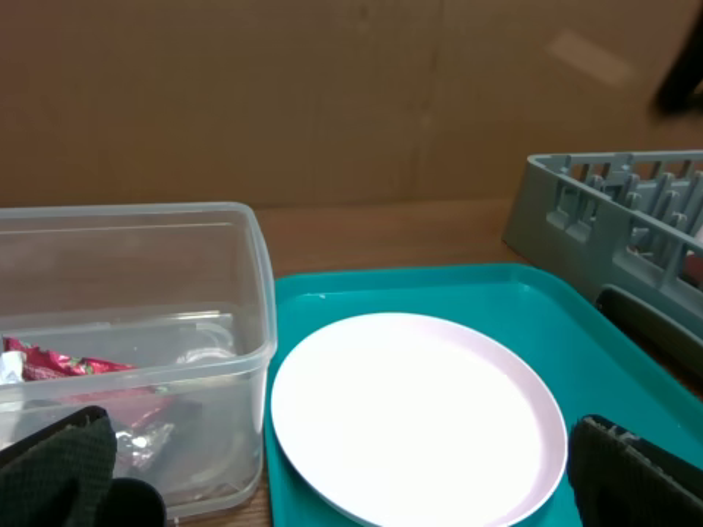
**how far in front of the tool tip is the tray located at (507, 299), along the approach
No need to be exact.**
13 in

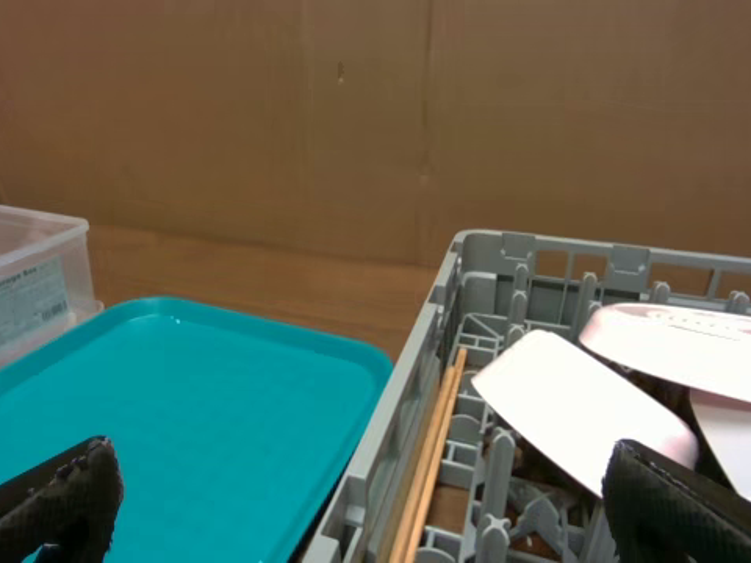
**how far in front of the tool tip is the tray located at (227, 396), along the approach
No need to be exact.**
10 in

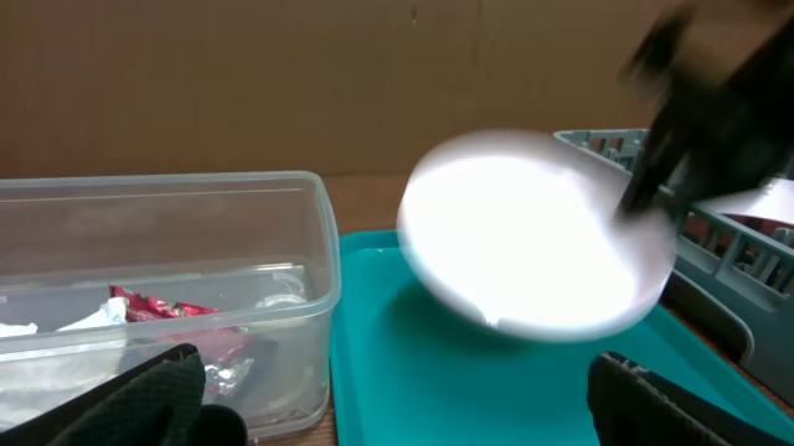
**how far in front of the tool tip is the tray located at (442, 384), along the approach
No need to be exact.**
6 in

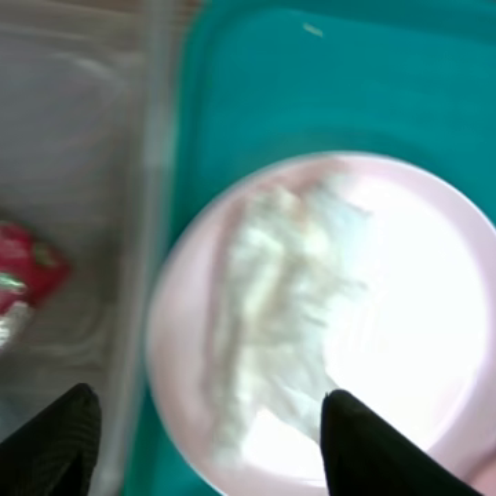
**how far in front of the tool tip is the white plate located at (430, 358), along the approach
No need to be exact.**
5 in

